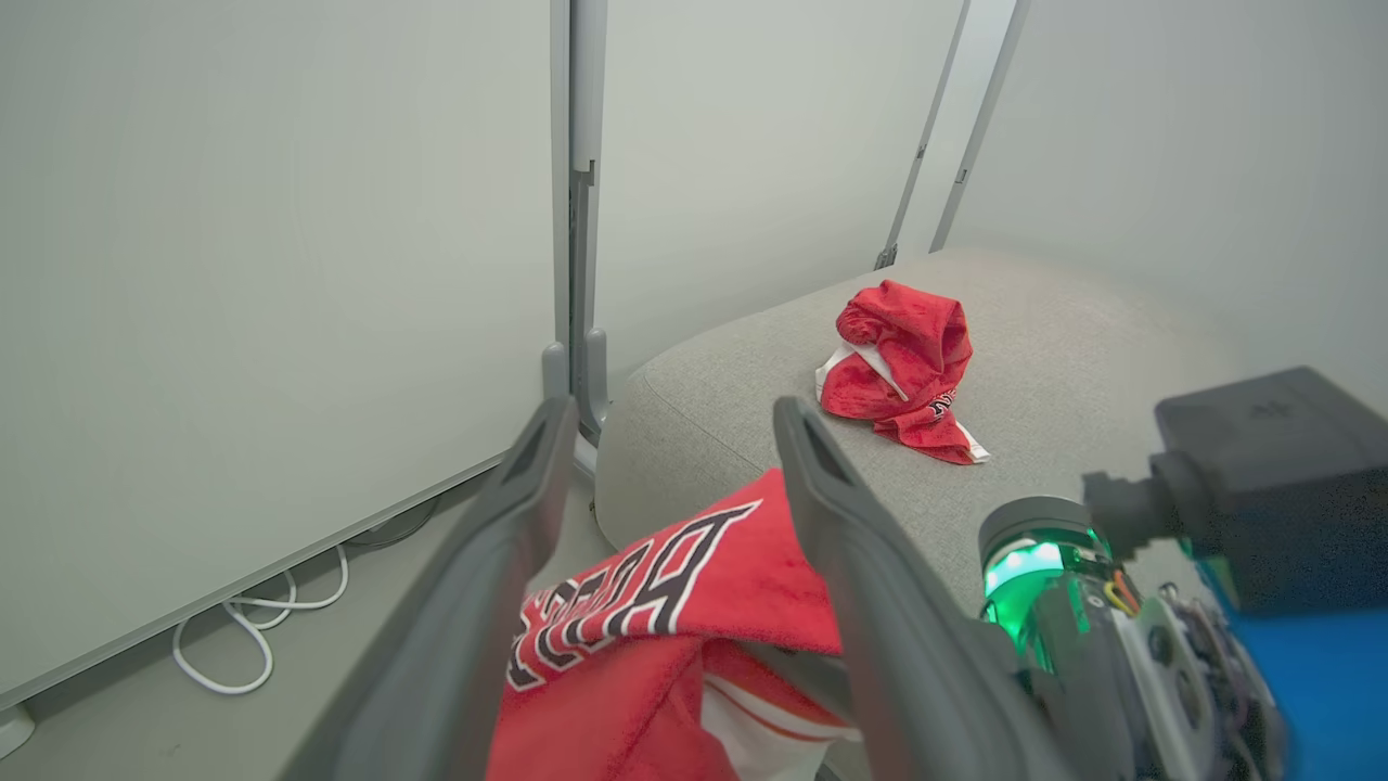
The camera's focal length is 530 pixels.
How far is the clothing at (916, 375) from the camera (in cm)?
46.3
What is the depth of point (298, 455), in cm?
57.8
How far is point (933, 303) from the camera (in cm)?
45.2
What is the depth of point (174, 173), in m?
0.403
